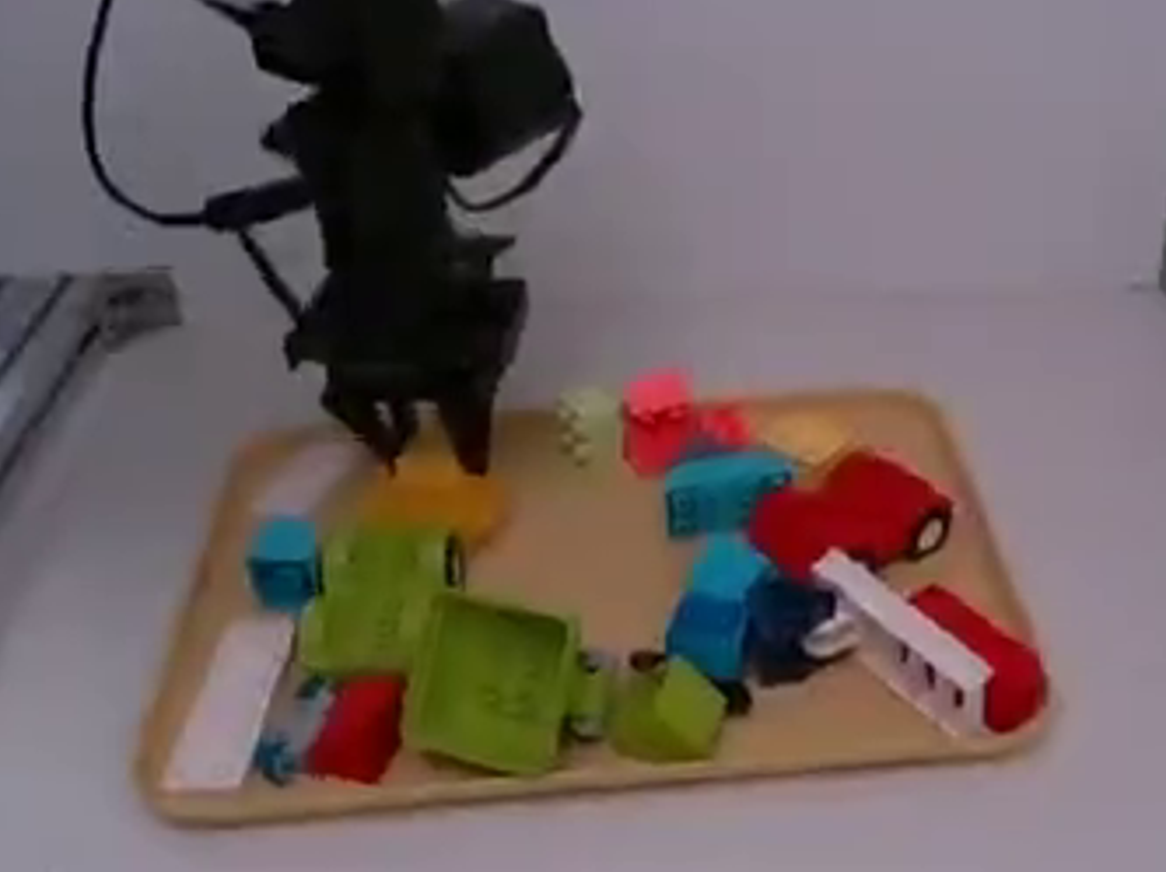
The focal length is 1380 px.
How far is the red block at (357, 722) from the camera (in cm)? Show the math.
True size ≈ 4.2 cm
Endpoints: (349, 780), (364, 676)
Size in the image = √((364 − 349)² + (780 − 676)²) = 105 px
Depth = focal length × true size / size in the image = 1380 × 4.2 / 105 = 55.2 cm
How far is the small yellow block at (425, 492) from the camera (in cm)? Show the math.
True size ≈ 6.8 cm
Endpoints: (374, 480), (506, 513)
Size in the image = √((506 − 374)² + (513 − 480)²) = 136 px
Depth = focal length × true size / size in the image = 1380 × 6.8 / 136 = 69.0 cm
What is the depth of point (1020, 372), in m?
0.816
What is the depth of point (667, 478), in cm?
67.2
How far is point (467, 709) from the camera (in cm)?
55.5
